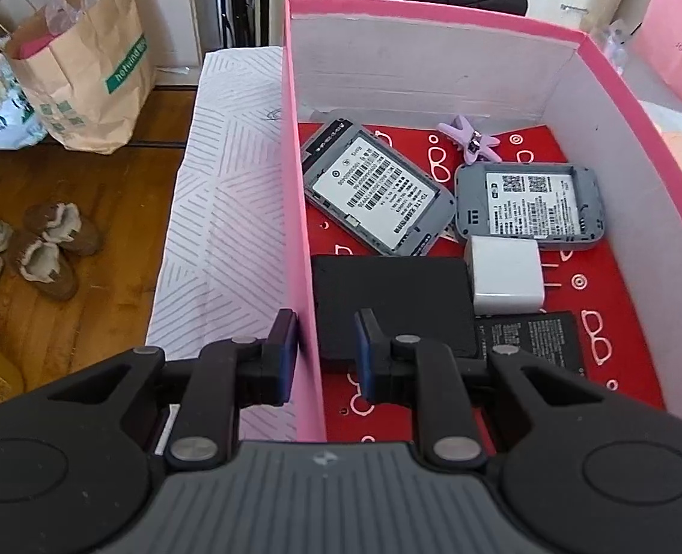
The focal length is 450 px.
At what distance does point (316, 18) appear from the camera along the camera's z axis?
22.6 cm

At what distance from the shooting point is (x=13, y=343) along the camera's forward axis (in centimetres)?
81.6

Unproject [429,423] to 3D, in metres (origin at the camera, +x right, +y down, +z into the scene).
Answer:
(0.015, 0.025, 0.073)

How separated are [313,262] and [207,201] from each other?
0.08 meters

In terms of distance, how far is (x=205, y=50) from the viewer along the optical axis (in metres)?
1.16

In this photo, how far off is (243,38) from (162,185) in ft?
1.67

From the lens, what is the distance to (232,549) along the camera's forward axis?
45 mm

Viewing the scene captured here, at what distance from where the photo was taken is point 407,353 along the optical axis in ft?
0.35

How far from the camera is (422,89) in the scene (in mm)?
281

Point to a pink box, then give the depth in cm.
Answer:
(294, 180), 17.2 cm

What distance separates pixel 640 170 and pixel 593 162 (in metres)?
0.05

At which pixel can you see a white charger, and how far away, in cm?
(507,273), 24.0 cm

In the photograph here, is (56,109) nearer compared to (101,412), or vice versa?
(101,412)

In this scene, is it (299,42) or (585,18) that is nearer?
(299,42)

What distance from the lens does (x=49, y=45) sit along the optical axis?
2.080 feet

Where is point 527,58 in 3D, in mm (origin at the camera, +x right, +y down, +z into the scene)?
(131, -145, 263)

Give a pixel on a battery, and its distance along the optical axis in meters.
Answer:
[533,334], 0.235 meters

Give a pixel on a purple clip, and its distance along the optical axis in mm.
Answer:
(473, 140), 291 mm

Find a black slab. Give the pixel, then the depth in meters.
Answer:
(392, 303), 0.232 meters

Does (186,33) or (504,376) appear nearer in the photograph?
(504,376)

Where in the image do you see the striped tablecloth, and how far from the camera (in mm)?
(222,203), 269 mm

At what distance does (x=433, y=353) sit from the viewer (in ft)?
0.33

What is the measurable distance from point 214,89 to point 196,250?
5.79 inches
